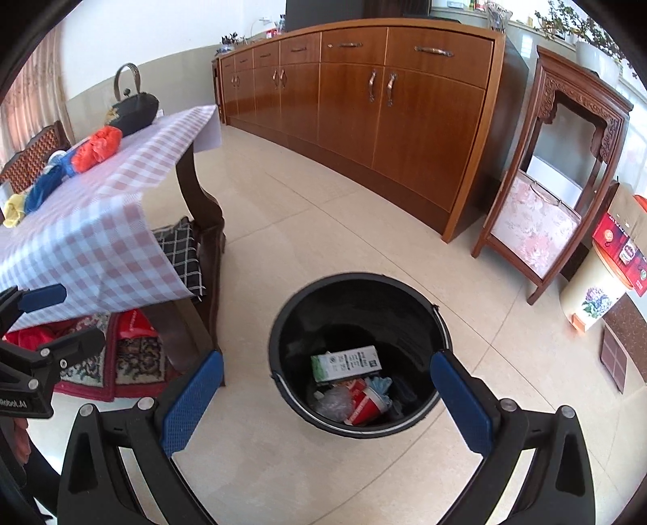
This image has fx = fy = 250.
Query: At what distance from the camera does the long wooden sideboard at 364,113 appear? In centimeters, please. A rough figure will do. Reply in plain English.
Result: The distance between the lens and the long wooden sideboard at 364,113 is 82 cm.
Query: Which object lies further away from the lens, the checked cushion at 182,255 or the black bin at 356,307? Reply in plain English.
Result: Of the checked cushion at 182,255 and the black bin at 356,307, the camera is farther from the checked cushion.
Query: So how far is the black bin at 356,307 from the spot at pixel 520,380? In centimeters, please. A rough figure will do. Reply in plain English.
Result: A string stretched from the black bin at 356,307 to the spot at pixel 520,380 would measure 53 cm.
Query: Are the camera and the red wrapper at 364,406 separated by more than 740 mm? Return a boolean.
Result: false
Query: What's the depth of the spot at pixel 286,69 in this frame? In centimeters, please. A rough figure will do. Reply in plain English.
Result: The spot at pixel 286,69 is at a depth of 98 cm.
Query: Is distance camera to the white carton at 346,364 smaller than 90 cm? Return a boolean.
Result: true
